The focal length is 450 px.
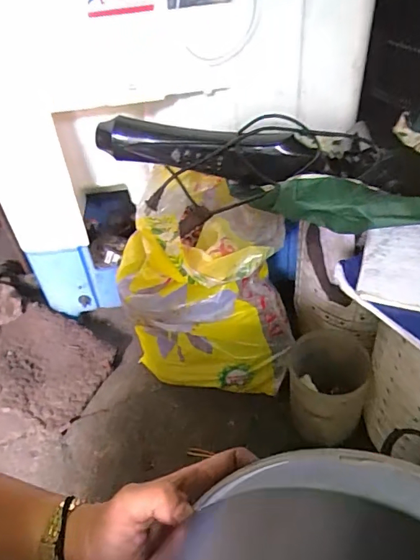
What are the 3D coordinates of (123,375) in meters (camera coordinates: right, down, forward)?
(-0.189, 0.208, 0.978)

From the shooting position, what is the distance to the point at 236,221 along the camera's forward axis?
2.376 feet

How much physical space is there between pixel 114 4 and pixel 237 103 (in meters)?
0.407

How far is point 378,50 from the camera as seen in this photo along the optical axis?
0.789 metres

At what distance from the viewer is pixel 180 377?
882 mm

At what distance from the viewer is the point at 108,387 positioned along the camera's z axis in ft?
3.113

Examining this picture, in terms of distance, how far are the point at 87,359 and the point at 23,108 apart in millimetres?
512

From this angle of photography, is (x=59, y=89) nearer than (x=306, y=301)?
Yes

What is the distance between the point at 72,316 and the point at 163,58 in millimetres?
636

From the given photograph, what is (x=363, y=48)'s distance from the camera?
789mm

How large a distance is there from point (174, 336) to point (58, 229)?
0.325m

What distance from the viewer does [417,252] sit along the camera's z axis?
1.796 ft

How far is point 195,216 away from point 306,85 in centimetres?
35.8

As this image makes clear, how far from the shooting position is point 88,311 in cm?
107.7

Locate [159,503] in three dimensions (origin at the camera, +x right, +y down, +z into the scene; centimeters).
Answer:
(-3.1, 13.6, 27.3)

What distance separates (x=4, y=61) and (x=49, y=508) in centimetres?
65.2

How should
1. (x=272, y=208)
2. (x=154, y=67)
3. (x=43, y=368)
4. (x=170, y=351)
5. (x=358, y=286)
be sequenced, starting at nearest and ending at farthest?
(x=358, y=286), (x=272, y=208), (x=154, y=67), (x=170, y=351), (x=43, y=368)

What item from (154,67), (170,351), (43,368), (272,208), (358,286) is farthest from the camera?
(43,368)

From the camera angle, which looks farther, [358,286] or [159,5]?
[159,5]

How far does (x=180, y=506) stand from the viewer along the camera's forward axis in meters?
0.277

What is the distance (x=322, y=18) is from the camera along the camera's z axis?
2.402ft

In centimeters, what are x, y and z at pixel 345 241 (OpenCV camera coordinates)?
(20.7, -5.8, 67.8)

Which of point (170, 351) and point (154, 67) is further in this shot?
point (170, 351)
